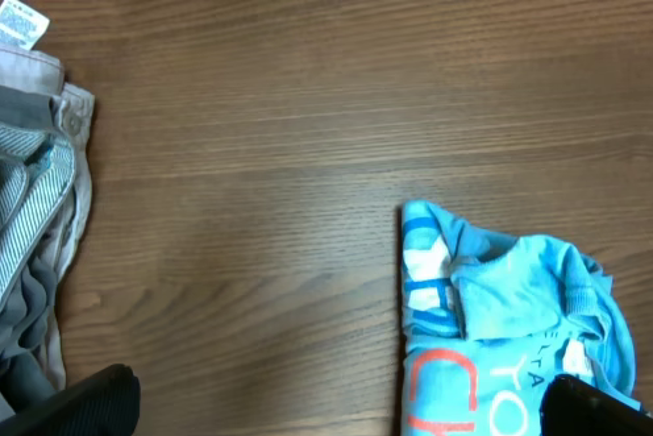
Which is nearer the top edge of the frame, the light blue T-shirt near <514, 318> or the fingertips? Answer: The light blue T-shirt near <514, 318> is closer to the top edge than the fingertips.
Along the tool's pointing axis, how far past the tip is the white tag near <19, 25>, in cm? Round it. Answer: 32 cm along the approach axis.
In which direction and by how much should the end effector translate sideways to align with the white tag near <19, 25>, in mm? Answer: It's 266 mm to the left.
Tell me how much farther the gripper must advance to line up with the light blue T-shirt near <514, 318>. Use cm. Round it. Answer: About 18 cm, forward only.
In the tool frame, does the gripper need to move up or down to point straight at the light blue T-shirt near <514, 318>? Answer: The gripper should go down.
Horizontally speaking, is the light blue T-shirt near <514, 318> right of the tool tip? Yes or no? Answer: yes
